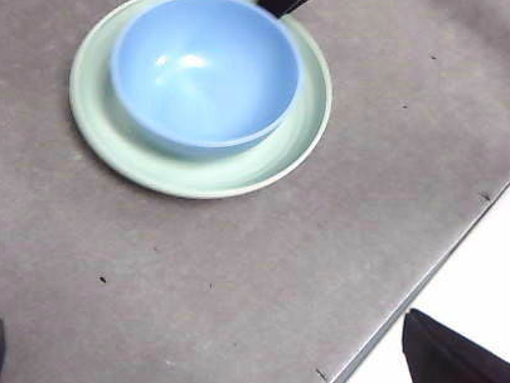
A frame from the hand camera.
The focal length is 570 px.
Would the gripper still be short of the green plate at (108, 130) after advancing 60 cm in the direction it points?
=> nope
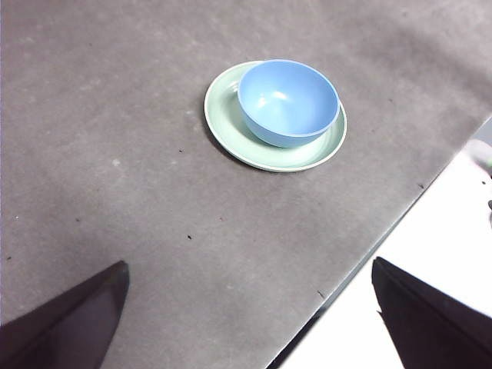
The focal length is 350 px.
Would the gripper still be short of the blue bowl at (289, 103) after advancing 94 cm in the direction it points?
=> nope
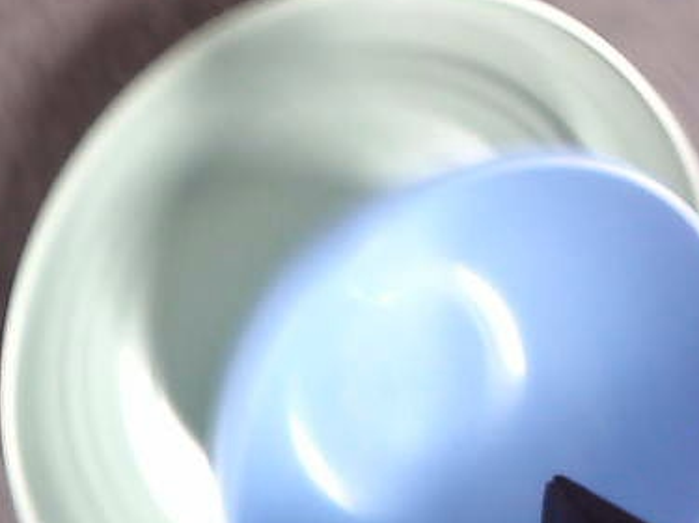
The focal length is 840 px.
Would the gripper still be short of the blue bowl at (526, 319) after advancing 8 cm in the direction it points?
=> yep
